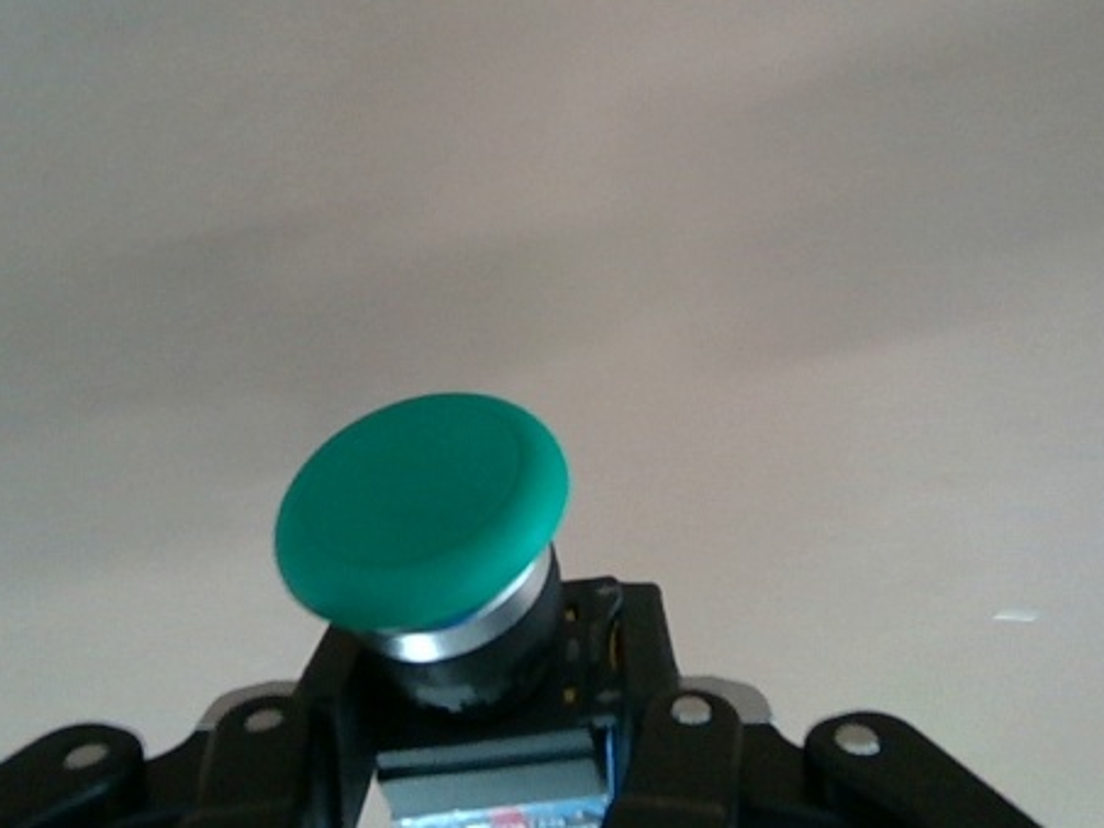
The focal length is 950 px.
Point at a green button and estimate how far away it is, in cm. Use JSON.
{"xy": [417, 512], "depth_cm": 11.1}
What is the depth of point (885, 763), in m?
0.103
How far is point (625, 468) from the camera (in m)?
0.295
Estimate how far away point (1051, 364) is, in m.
0.276
